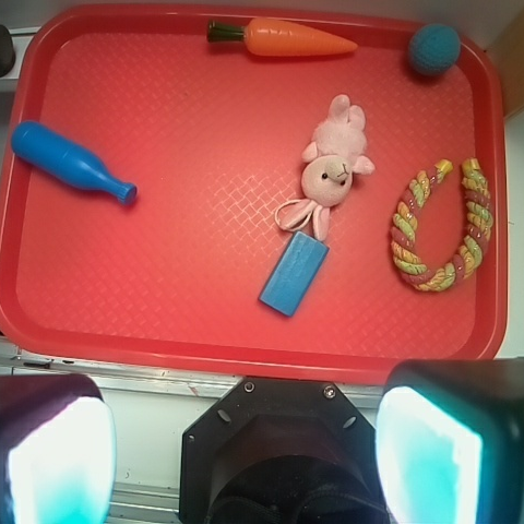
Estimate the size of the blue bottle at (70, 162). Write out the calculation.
True size: about 12.5 cm
Opposite edges: (13, 132), (134, 197)
Size in pixels = sqrt((134 - 13)^2 + (197 - 132)^2) = 137 px
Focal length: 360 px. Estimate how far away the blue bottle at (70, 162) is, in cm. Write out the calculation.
Distance = focal length * true size / size in pixels = 360 * 12.5 / 137 = 32.8 cm
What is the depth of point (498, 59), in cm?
32.2
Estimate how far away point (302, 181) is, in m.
0.32
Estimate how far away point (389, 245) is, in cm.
32.5
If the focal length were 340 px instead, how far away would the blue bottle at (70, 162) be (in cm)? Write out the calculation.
Distance = focal length * true size / size in pixels = 340 * 12.5 / 137 = 31.0 cm
